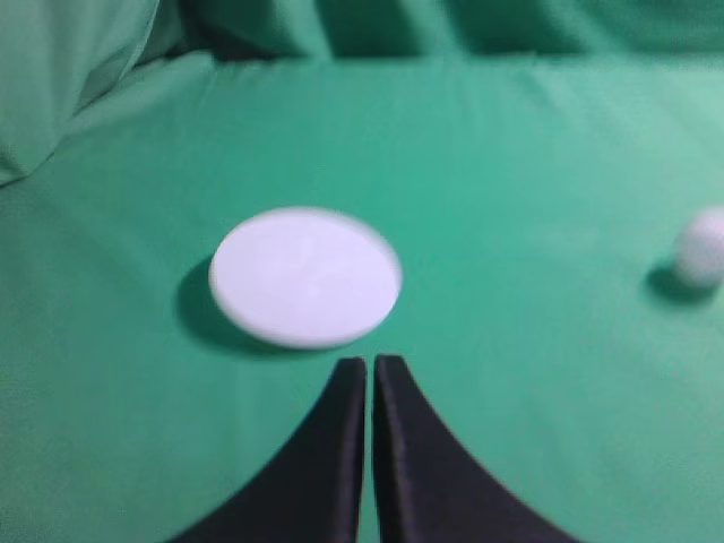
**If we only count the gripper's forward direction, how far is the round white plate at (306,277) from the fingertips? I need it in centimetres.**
21.5

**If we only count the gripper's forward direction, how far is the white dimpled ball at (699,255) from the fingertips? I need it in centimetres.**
22.4

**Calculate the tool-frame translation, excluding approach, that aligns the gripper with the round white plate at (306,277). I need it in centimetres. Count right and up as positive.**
-3.8, -6.5

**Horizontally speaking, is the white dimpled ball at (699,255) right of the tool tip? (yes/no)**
yes

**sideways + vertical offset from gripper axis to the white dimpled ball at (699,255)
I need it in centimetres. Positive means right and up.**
20.5, -5.3

